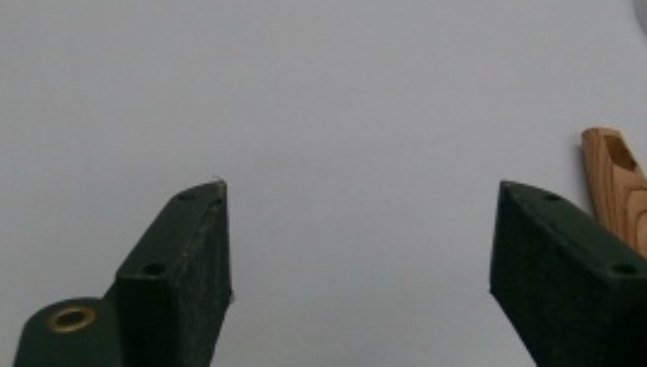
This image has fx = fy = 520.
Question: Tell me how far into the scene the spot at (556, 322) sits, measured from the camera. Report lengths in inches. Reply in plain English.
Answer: The spot at (556, 322) has a depth from the camera of 3 in.

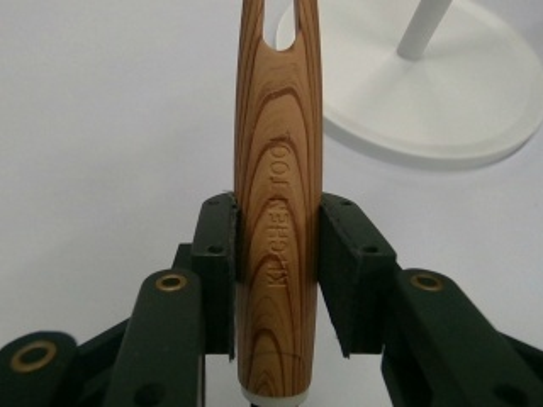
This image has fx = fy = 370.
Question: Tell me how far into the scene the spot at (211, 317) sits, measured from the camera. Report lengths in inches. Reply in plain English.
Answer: The spot at (211, 317) has a depth from the camera of 3 in.

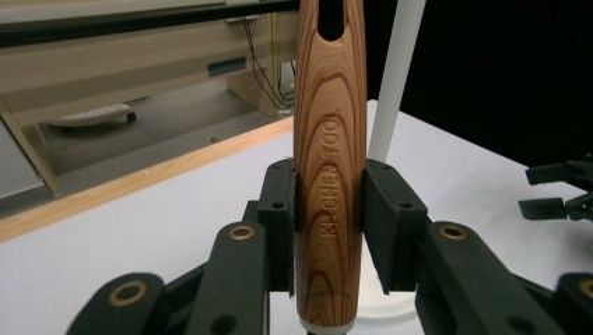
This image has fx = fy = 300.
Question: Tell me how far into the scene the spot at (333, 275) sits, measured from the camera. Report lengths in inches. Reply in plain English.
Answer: The spot at (333, 275) has a depth from the camera of 4 in.

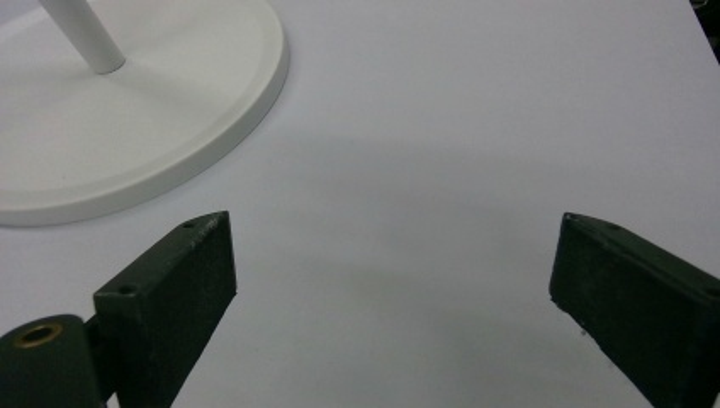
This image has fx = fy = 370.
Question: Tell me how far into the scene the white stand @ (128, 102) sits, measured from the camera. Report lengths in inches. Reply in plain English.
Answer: The white stand @ (128, 102) has a depth from the camera of 7 in.

